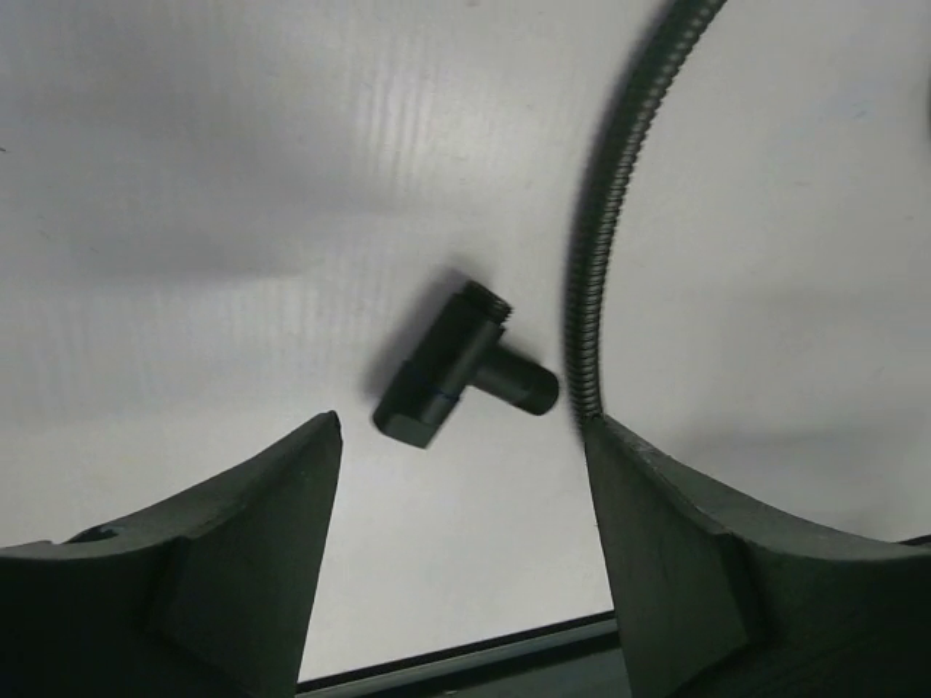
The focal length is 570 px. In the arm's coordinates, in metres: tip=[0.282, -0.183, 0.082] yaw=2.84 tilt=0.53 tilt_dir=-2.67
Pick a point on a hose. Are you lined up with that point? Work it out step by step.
Hose: at (584, 297)
Where the gripper would land: (387, 313)
Error right in the picture ≈ 0.079 m
Error up in the picture ≈ -0.004 m
Picture right, in the arm's axes = (cos(yaw), sin(yaw)) = (cos(2.84), sin(2.84)) = (-0.955, 0.297)
Picture up, in the arm's axes = (-sin(yaw), cos(yaw)) = (-0.297, -0.955)
Move = error right × picture right + error up × picture up = 0.079 × (-0.955, 0.297) + (-0.004) × (-0.297, -0.955) = (-0.074, 0.027) m
New position = tip + move = (0.282, -0.183) + (-0.074, 0.027) = (0.208, -0.156) m
Distance to move = √((-0.074)² + 0.027²) = 0.079 m
Lined up (within 0.02 m)? 0.079 ≥ 0.02, so no
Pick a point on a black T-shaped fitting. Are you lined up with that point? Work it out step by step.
Black T-shaped fitting: at (460, 355)
Where the gripper would land: (387, 313)
Error right in the picture ≈ 0.021 m
Error up in the picture ≈ -0.012 m
Picture right, in the arm's axes = (cos(yaw), sin(yaw)) = (cos(2.84), sin(2.84)) = (-0.955, 0.297)
Picture up, in the arm's axes = (-sin(yaw), cos(yaw)) = (-0.297, -0.955)
Move = error right × picture right + error up × picture up = 0.021 × (-0.955, 0.297) + (-0.012) × (-0.297, -0.955) = (-0.016, 0.018) m
New position = tip + move = (0.282, -0.183) + (-0.016, 0.018) = (0.266, -0.165) m
Distance to move = √((-0.016)² + 0.018²) = 0.024 m
Lined up (within 0.02 m)? 0.024 ≥ 0.02, so no
